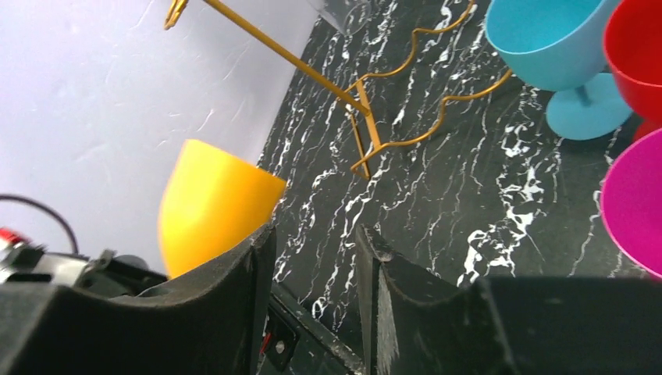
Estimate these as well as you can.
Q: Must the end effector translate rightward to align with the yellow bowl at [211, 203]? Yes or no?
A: No
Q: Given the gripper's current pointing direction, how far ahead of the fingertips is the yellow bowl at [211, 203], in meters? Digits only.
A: 0.061
